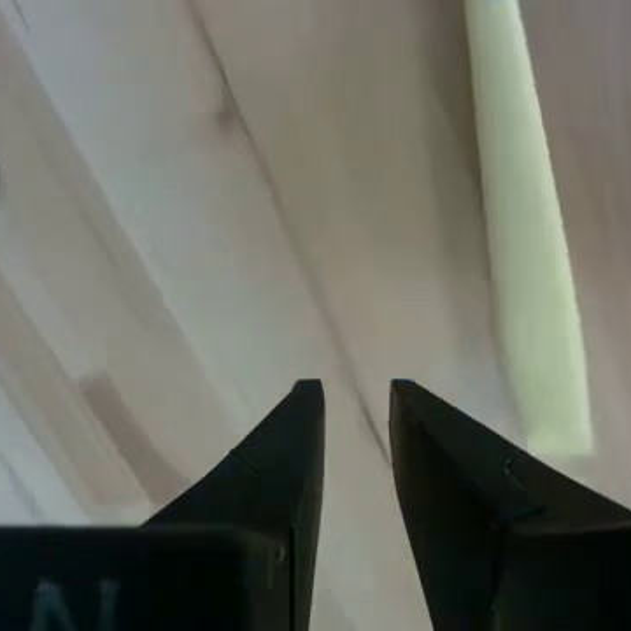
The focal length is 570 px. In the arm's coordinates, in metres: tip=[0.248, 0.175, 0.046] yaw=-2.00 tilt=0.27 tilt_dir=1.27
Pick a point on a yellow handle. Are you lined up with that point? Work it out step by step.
Yellow handle: at (528, 263)
Where the gripper would land: (401, 312)
Gap right in the image ≈ 0.031 m
Gap up in the image ≈ 0.016 m
Image right, in the arm's axes = (cos(yaw), sin(yaw)) = (cos(-2.00), sin(-2.00)) = (-0.416, -0.909)
Image up, in the arm's axes = (-sin(yaw), cos(yaw)) = (0.909, -0.416)
Move = gap right · image right + gap up · image up = 0.031 · (-0.416, -0.909) + 0.016 · (0.909, -0.416) = (0.002, -0.035) m
Target = tip + move = (0.248, 0.175) + (0.002, -0.035) = (0.250, 0.140) m
Distance to move = √(0.002² + (-0.035)²) = 0.035 m
Lined up (within 0.02 m)? 0.035 ≥ 0.02, so no
